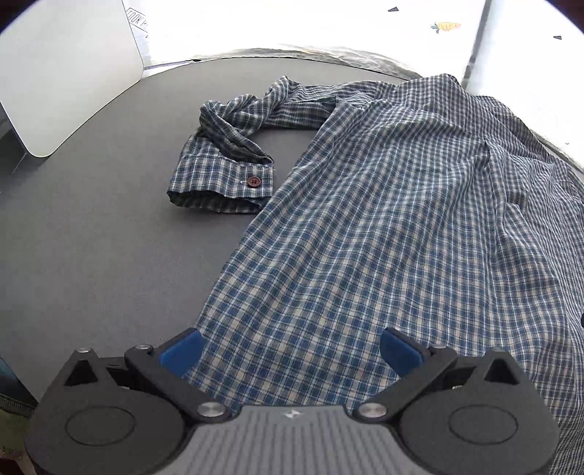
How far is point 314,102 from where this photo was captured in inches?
11.66

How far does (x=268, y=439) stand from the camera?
0.05 meters

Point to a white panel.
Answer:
(65,73)

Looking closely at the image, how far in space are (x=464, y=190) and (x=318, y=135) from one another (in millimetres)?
168

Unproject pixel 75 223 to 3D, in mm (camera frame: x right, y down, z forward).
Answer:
(-233, -45, 226)

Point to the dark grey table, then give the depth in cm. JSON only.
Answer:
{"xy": [91, 237], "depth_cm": 21.6}

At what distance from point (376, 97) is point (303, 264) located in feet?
1.04

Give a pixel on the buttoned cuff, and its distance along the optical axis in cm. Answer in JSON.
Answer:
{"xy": [223, 182], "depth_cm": 22.1}

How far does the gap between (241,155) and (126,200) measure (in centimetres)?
12.8

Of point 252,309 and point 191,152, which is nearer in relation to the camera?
point 252,309

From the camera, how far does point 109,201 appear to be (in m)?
0.24

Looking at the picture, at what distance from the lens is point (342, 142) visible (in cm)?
27.4

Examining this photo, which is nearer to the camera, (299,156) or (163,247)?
(163,247)

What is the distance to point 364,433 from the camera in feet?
0.16

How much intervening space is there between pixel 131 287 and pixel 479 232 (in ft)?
1.03

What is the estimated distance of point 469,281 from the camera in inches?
7.56

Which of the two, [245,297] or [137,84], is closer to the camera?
[245,297]

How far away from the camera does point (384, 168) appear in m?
0.26

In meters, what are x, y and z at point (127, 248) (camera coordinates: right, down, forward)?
(-0.143, -0.014, 0.208)

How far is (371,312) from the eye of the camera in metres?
0.18
